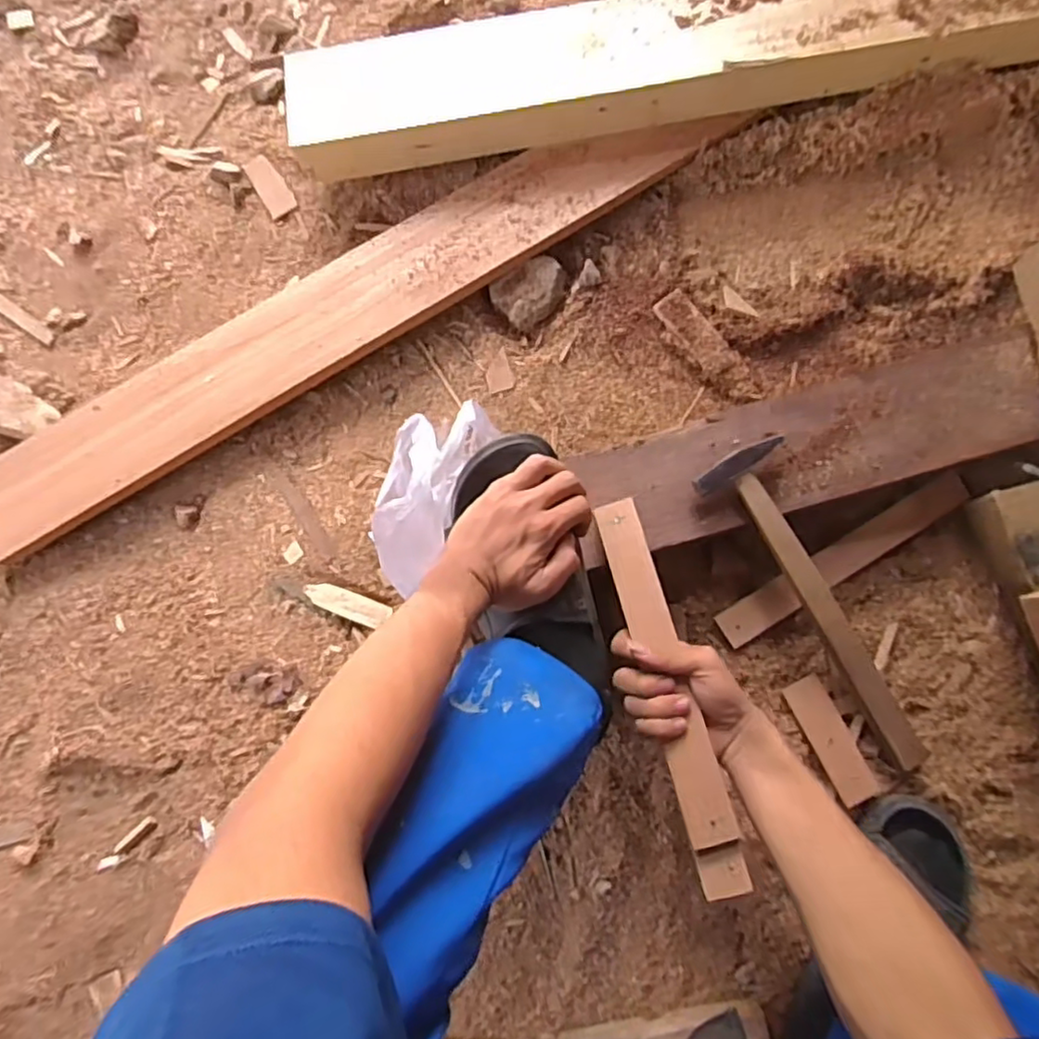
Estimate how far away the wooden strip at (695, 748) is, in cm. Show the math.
Edge pixels: (616, 501), (733, 898)
Physical size parallel to the image plane ≈ 34.5 cm
Size in the image = sqrt((733 - 616)^2 + (898 - 501)^2) = 414 px
Focal length ≈ 650 px
Depth = focal length * physical size / size in the image = 650 * 34.5 / 414 = 54.2 cm
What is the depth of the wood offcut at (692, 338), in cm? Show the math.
Edge pixels: (662, 297), (726, 371)
Physical size parallel to the image plane ≈ 10.7 cm
Size in the image = sqrt((726 - 662)^2 + (371 - 297)^2) = 98 px
Depth = focal length * physical size / size in the image = 650 * 10.7 / 98 = 71.0 cm
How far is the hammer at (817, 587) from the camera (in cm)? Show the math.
Edge pixels: (752, 442), (905, 773)
Physical size parallel to the image plane ≈ 33.9 cm
Size in the image = sqrt((905 - 752)^2 + (773 - 442)^2) = 365 px
Depth = focal length * physical size / size in the image = 650 * 33.9 / 365 = 60.4 cm
